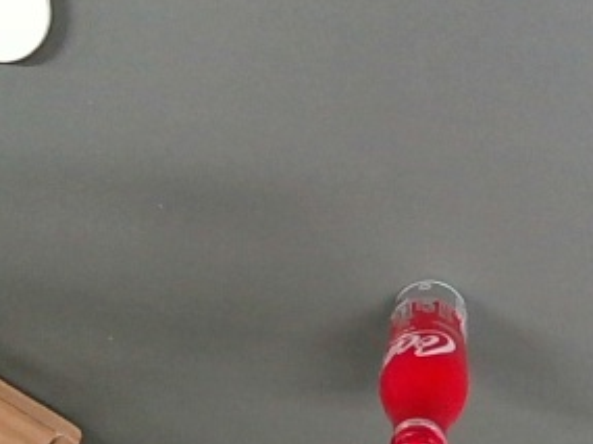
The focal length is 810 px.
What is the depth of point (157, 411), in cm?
60.7
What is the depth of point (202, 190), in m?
0.547
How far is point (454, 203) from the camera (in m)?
0.540
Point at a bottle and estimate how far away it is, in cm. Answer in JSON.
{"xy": [423, 378], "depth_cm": 44.0}
